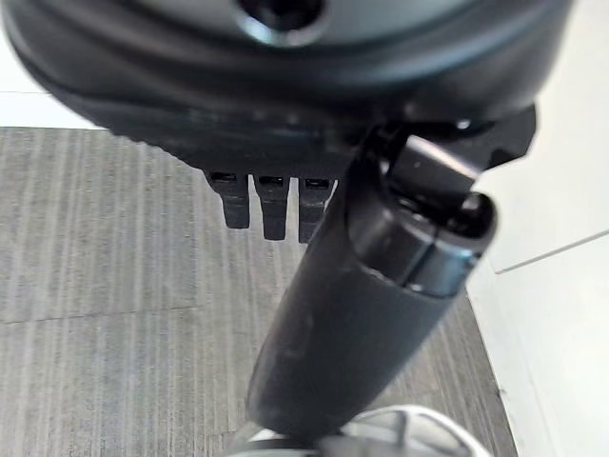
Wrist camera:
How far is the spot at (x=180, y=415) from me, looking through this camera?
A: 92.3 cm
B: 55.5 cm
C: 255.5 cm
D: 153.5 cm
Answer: B
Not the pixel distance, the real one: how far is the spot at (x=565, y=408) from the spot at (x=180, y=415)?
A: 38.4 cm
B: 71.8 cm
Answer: B
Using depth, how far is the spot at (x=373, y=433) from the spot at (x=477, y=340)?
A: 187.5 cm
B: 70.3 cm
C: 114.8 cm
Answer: B
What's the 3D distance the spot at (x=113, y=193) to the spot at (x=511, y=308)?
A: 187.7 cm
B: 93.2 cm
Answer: B
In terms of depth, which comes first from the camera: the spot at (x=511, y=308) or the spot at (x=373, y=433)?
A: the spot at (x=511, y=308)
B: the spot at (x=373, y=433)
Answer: B
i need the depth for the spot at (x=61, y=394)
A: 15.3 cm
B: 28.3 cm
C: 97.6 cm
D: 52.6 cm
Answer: D
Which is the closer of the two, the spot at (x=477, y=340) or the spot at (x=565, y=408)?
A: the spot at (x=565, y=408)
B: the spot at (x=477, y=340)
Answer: A
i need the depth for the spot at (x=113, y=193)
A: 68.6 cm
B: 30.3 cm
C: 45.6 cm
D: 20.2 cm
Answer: A
